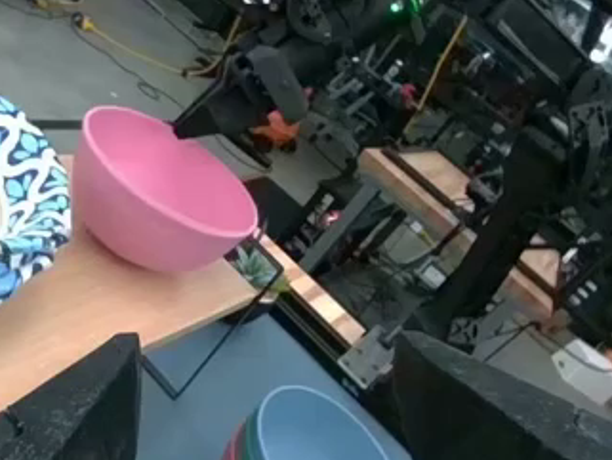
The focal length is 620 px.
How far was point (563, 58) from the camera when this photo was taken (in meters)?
0.570

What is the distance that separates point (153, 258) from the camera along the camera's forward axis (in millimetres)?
425

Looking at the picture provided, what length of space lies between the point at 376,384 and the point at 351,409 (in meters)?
0.059

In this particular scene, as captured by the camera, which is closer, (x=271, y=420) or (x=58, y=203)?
(x=58, y=203)

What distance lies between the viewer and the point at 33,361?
32.4 cm

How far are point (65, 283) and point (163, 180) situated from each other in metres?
0.146

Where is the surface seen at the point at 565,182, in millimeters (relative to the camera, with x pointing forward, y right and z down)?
(637, 245, -45)

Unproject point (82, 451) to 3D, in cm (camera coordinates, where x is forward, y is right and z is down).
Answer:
(6.7, -2.5, 2.5)

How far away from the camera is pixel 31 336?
0.337 metres

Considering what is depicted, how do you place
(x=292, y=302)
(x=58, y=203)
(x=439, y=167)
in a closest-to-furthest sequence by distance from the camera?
(x=58, y=203) → (x=292, y=302) → (x=439, y=167)

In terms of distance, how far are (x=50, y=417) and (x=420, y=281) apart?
3.846m

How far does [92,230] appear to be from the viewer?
42.5 centimetres

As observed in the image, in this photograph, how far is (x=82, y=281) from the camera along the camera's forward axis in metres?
0.409

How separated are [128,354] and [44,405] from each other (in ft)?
0.069

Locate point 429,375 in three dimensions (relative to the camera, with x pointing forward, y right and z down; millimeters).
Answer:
(95, 18, 22)

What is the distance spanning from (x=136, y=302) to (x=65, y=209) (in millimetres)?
132

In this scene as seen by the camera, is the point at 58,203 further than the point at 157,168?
No

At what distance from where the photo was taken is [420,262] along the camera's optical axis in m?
3.846

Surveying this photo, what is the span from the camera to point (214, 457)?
0.610 meters

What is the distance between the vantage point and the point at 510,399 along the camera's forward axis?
81 mm

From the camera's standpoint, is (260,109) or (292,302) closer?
(260,109)

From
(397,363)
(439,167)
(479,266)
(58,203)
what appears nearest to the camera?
(397,363)

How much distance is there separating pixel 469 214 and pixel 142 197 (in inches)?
84.00
